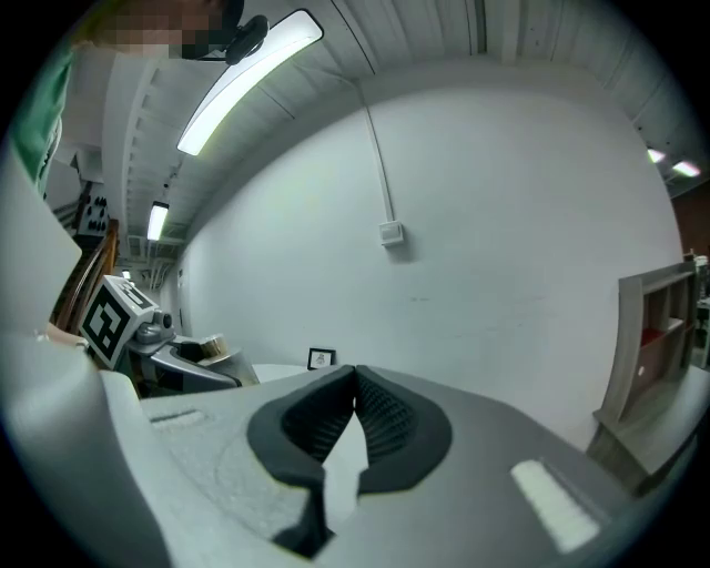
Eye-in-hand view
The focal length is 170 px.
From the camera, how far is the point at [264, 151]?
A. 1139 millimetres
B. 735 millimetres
A. 1139 millimetres

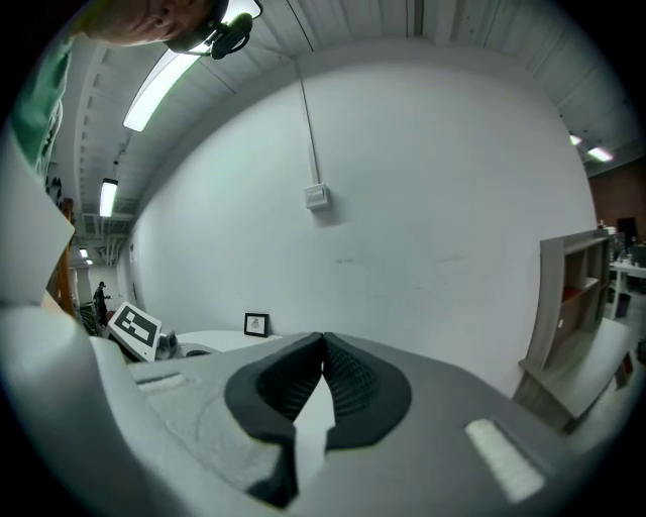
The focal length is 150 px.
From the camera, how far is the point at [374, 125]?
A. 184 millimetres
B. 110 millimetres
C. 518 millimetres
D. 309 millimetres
C. 518 millimetres

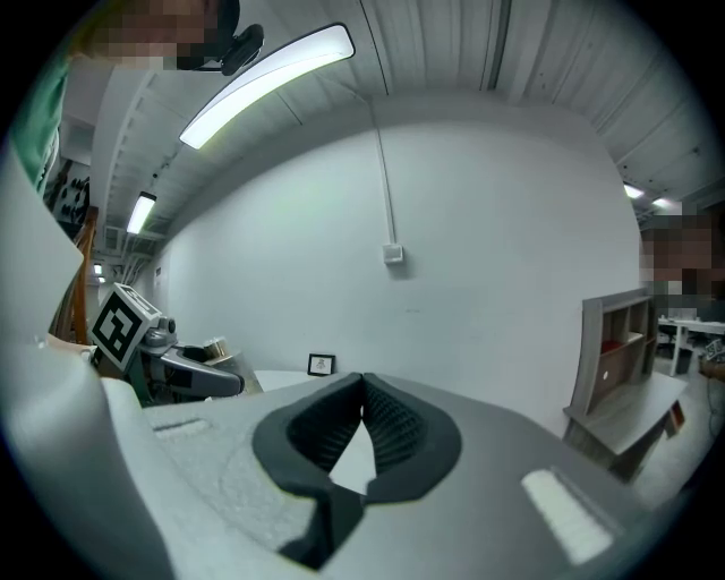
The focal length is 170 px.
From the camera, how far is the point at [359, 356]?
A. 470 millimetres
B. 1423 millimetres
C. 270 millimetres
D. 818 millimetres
D. 818 millimetres

